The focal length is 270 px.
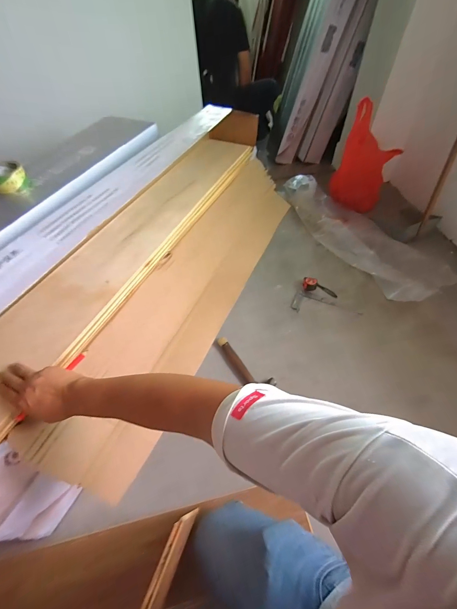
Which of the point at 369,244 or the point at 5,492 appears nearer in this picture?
the point at 5,492

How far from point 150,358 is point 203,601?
57.6 centimetres

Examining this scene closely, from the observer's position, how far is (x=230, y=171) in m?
1.009

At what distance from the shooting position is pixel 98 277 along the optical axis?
662mm

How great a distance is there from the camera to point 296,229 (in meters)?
1.471

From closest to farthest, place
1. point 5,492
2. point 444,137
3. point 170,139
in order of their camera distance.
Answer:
point 5,492 → point 170,139 → point 444,137

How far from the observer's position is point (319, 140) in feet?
5.769

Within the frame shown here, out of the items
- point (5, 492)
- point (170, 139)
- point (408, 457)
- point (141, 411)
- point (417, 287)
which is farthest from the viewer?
point (417, 287)

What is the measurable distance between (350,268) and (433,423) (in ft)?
2.599

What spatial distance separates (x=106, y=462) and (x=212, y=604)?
0.420 meters

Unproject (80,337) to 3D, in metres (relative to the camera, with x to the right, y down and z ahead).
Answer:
(-0.313, 0.074, 0.577)

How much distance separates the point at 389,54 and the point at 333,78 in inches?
10.53

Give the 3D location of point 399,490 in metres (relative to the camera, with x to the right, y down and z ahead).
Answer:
(0.107, 0.117, 0.157)

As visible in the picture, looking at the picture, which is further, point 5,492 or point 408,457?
point 5,492

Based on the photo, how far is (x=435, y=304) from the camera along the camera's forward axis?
3.548ft

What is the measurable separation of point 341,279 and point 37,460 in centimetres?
135.3

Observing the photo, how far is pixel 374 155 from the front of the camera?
135.3cm

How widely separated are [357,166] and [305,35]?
777mm

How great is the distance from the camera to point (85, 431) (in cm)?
56.0

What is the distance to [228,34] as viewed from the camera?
1.537m

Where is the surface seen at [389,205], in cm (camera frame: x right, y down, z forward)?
(100.6, -60.9, 164.7)

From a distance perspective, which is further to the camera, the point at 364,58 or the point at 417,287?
the point at 364,58

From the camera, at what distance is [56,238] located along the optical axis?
0.619 m
